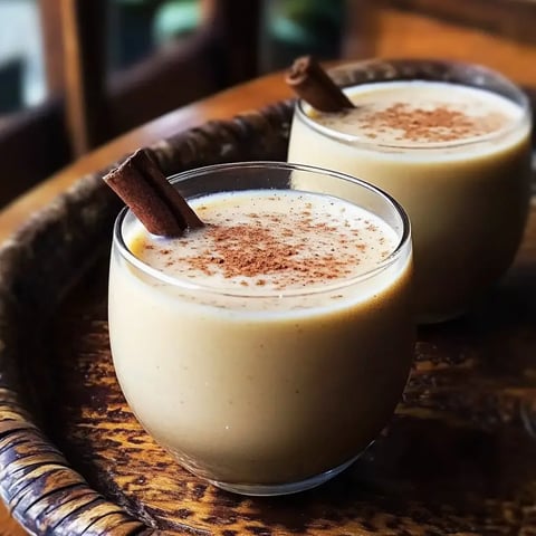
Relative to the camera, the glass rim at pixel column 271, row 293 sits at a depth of 42 centimeters.
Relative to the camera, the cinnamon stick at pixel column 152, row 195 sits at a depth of 46 centimeters.
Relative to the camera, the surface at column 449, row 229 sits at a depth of 53 centimeters.
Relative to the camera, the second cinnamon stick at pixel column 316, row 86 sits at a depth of 55 centimeters.
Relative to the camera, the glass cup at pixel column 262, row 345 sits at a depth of 42 centimeters.
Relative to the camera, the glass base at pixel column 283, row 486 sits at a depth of 46 centimeters.
